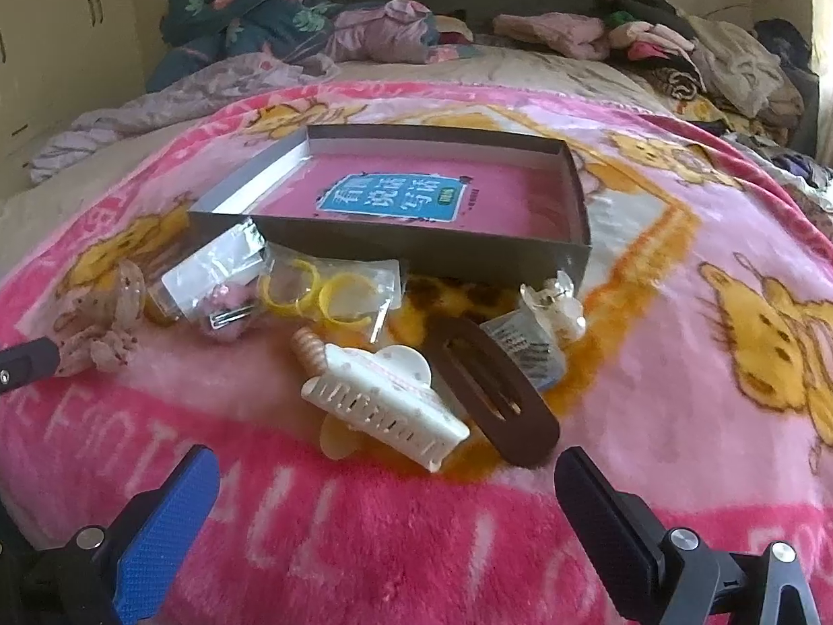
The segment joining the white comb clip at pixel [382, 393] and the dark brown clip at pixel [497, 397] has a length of 57 millimeters.
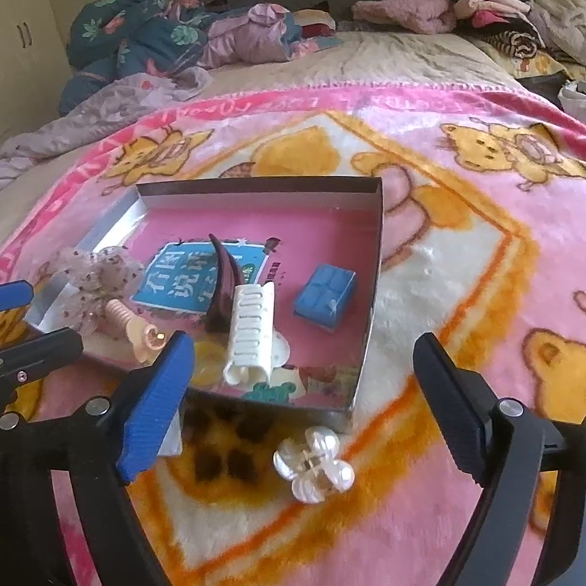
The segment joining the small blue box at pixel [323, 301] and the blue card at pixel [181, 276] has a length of 148 millimeters.
